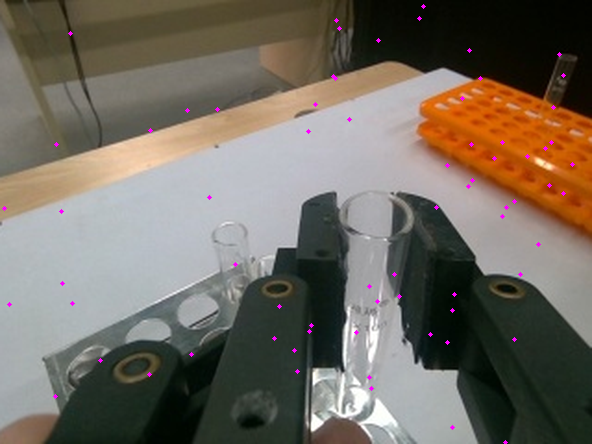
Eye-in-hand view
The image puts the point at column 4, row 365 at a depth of 0.8 feet.
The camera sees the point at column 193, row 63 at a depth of 7.2 feet.
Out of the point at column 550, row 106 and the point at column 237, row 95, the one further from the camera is the point at column 237, row 95.
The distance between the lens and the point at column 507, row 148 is 1.2 feet.
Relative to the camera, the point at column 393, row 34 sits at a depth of 4.4 feet.
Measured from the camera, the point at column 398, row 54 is 4.5 feet away.
